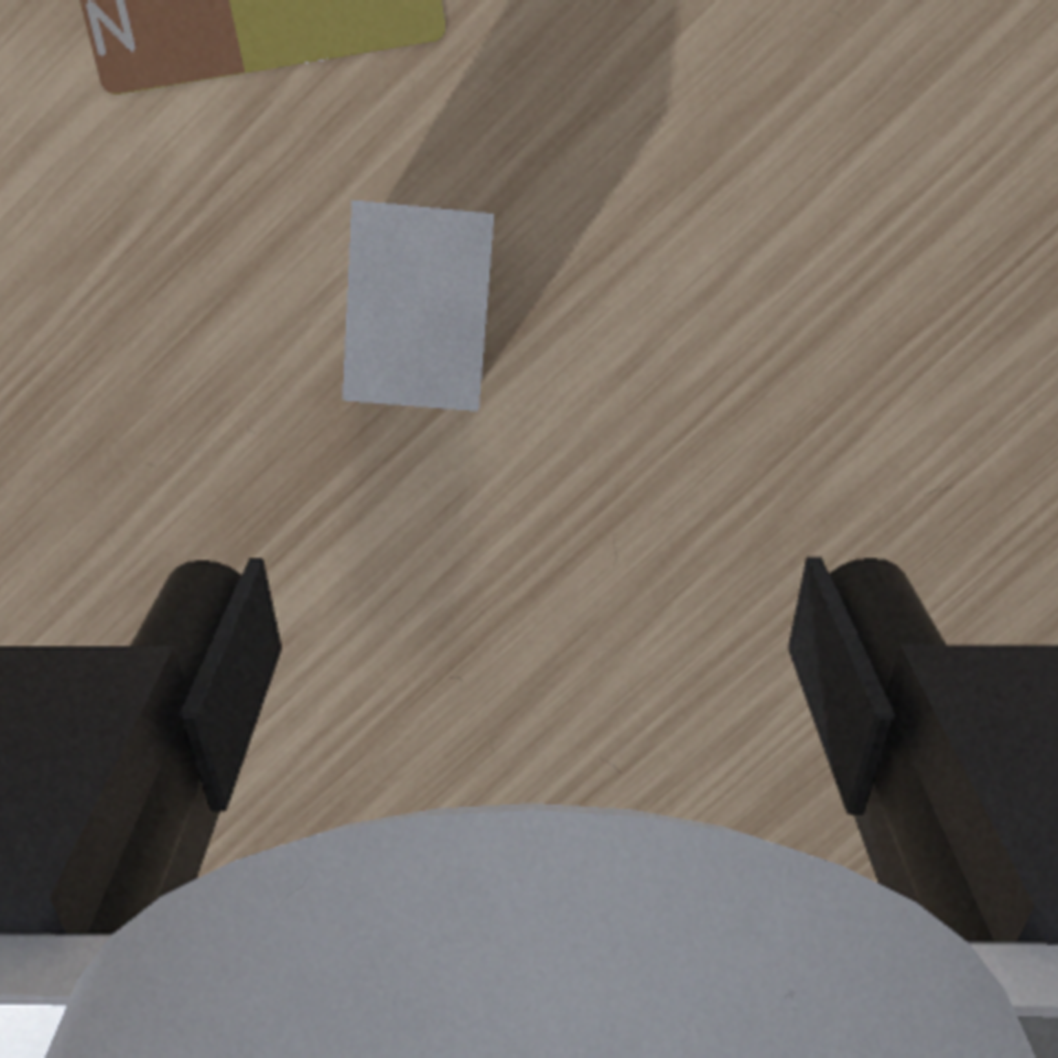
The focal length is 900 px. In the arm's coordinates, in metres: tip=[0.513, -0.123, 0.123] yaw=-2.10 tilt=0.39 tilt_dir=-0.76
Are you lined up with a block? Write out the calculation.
Block: pixel (417, 305)
Going straight down, the gripper lands at: (488, 471)
Offset right in the picture ≈ -0.017 m
Offset up in the picture ≈ 0.043 m
Picture right, in the arm's axes = (cos(yaw), sin(yaw)) = (cos(-2.10), sin(-2.10)) = (-0.505, -0.863)
Picture up, in the arm's axes = (-sin(yaw), cos(yaw)) = (0.863, -0.505)
Move = offset right × picture right + offset up × picture up = -0.017 × (-0.505, -0.863) + 0.043 × (0.863, -0.505) = (0.046, -0.007) m
New position = tip + move = (0.513, -0.123) + (0.046, -0.007) = (0.559, -0.130) m
Length of the move = √(0.046² + (-0.007)²) = 0.047 m
Lined up (within 0.02 m)? 0.047 ≥ 0.02, so no
